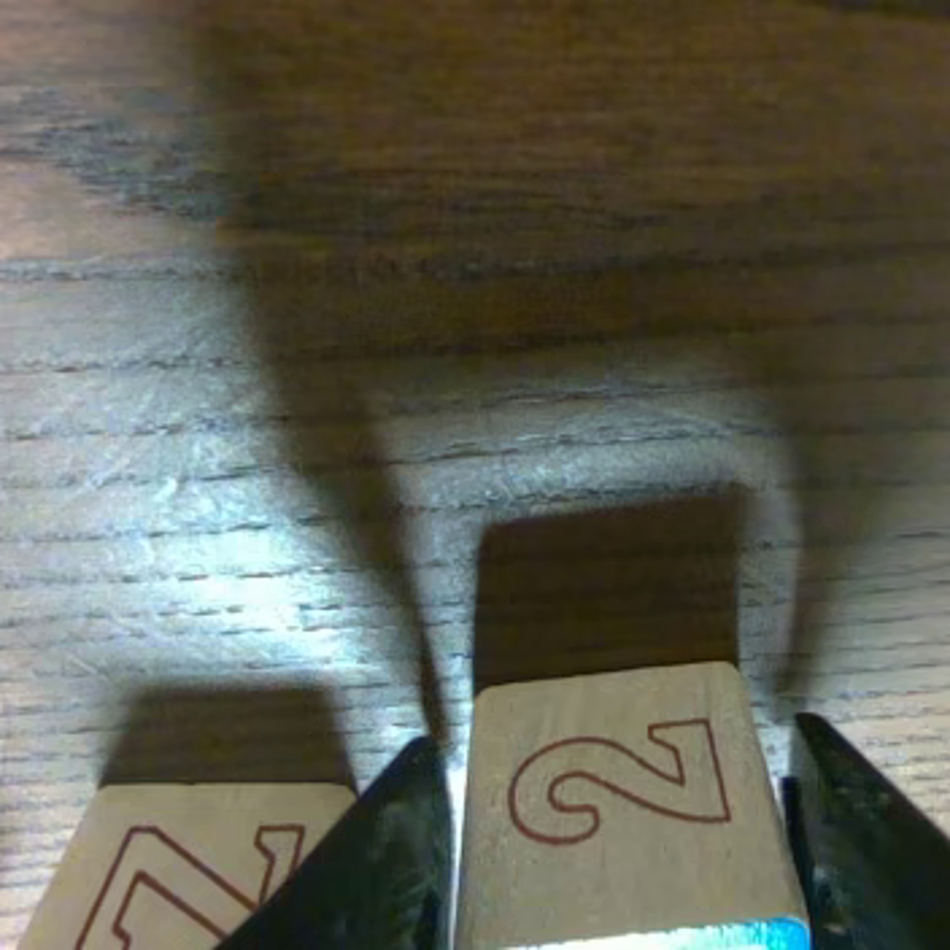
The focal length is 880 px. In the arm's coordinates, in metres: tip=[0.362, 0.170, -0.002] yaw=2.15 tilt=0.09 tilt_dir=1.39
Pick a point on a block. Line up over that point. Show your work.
Block: pixel (624, 859)
Going straight down, the gripper lands at: (590, 752)
Gap right in the picture ≈ 0.002 m
Gap up in the picture ≈ 0.010 m (measured in the arm's xy plane; from this camera angle, the point appears below the landing spot)
Picture right, in the arm's axes = (cos(yaw), sin(yaw)) = (cos(2.15), sin(2.15)) = (-0.547, 0.837)
Picture up, in the arm's axes = (-sin(yaw), cos(yaw)) = (-0.837, -0.547)
Move = gap right × picture right + gap up × picture up = 0.002 × (-0.547, 0.837) + 0.010 × (-0.837, -0.547) = (-0.009, -0.004) m
Target = tip + move = (0.362, 0.170) + (-0.009, -0.004) = (0.353, 0.166) m
Distance to move = √((-0.009)² + (-0.004)²) = 0.010 m
Lined up already (within 0.02 m)? 0.010 < 0.02, so yes
